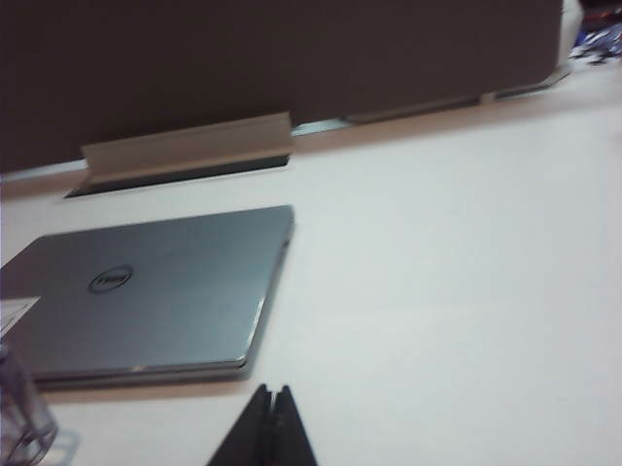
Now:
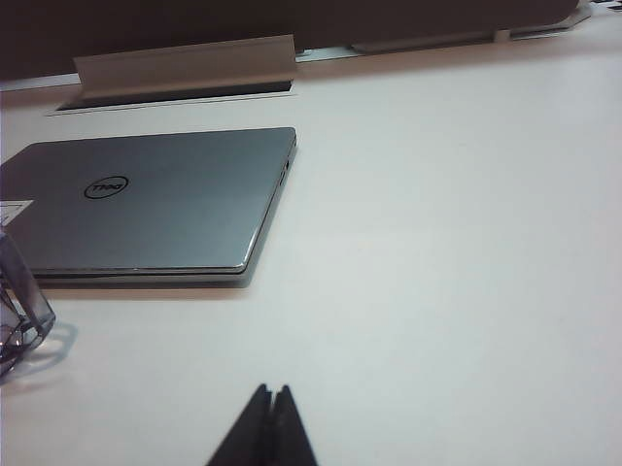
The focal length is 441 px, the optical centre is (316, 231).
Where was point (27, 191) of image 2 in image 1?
[32, 289]
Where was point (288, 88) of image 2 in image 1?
[285, 163]
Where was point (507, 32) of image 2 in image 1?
[493, 94]
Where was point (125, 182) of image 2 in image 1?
[129, 273]
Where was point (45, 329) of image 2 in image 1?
[47, 442]
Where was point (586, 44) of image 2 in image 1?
[570, 100]
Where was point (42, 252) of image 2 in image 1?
[46, 354]
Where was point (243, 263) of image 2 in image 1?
[244, 355]
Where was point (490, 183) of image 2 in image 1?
[486, 252]
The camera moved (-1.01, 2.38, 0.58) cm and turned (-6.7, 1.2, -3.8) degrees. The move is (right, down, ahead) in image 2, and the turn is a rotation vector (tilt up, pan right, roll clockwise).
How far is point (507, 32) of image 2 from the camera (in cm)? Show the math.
In image 1: (493, 94)
Lens distortion: small
Corrected for the turn = (493, 94) rotated by (6.7, -1.2, 3.8) degrees = (500, 49)
Parallax in y = 49 - 32 = 17 px
Pixels from centre = 49 - 231 = -182 px
Depth = (focal length * move down - pixels from centre * move ahead) / parallax = (441 * 2.38 - (-182) * 0.58) / 17 = (1049.58 - (-105.56)) / 17 = 1155.14 / 17 = 67.9 cm
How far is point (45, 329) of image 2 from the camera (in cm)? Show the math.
In image 1: (47, 442)
Lens distortion: small
Corrected for the turn = (47, 442) rotated by (6.7, -1.2, 3.8) degrees = (35, 366)
Parallax in y = 366 - 329 = 37 px
Pixels from centre = 366 - 231 = 135 px
Depth = (focal length * move down - pixels from centre * move ahead) / parallax = (441 * 2.38 - 135 * 0.58) / 37 = (1049.58 - 78.3) / 37 = 971.28 / 37 = 26.3 cm
